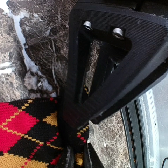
Guess how far the point at <113, 125> is from the lens.
(A) 29 mm
(B) 138 mm
(C) 63 mm
B
Out of the point at <139, 117> and the point at <39, 16>, which is closer in?
(A) the point at <139, 117>
(B) the point at <39, 16>
B
Estimate the distance between the camera and the point at <48, 56>.
(A) 191 mm
(B) 101 mm
(C) 28 mm
(D) 53 mm
B
Distance, the point at <139, 117> to the point at <96, 67>?
(A) 132 mm
(B) 209 mm
A
